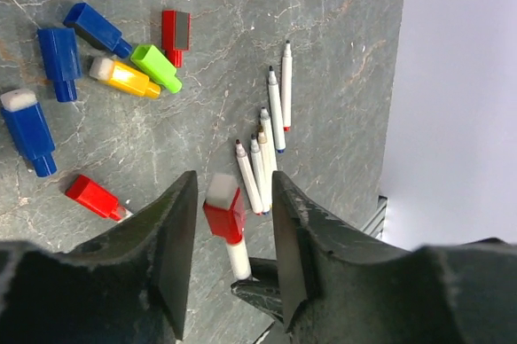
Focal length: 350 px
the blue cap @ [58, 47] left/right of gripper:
left
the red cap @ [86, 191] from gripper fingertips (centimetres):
8.1
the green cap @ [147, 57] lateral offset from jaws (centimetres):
left 4.7
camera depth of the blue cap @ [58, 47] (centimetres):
15.3
